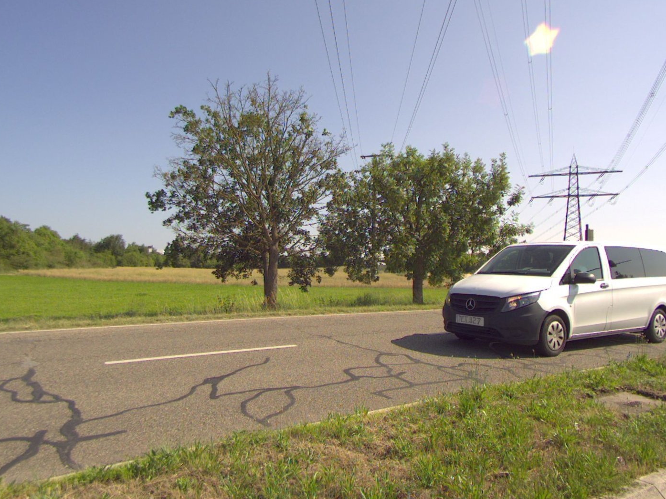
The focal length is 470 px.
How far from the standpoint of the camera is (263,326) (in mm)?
9304

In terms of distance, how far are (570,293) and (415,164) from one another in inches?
376

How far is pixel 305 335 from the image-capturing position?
8.49 meters

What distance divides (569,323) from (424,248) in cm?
904

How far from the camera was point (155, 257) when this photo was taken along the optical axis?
546 inches

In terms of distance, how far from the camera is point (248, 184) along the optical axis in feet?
52.9

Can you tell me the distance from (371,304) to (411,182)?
4884mm

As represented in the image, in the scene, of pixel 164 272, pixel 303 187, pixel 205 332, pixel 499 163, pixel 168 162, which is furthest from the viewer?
pixel 164 272

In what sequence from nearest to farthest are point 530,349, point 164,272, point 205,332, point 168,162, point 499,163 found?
point 530,349 < point 205,332 < point 168,162 < point 499,163 < point 164,272

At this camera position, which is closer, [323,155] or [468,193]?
[323,155]

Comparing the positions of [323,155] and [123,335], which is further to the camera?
[323,155]

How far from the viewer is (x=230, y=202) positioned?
1569cm

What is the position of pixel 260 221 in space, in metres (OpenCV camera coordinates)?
(-2.15, -0.79, 13.71)

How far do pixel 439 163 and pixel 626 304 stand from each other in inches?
341

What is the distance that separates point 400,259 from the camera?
52.8 ft

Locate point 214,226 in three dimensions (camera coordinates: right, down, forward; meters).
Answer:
(-3.76, -0.70, 14.68)

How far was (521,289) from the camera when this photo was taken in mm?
7868

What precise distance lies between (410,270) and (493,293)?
10.8 metres

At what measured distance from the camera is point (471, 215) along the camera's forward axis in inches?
717

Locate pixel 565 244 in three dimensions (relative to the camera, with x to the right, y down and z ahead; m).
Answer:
(4.25, -0.09, 8.94)

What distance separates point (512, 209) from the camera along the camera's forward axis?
17998mm

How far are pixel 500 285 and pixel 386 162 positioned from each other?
11.8 metres

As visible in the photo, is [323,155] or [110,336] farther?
[323,155]
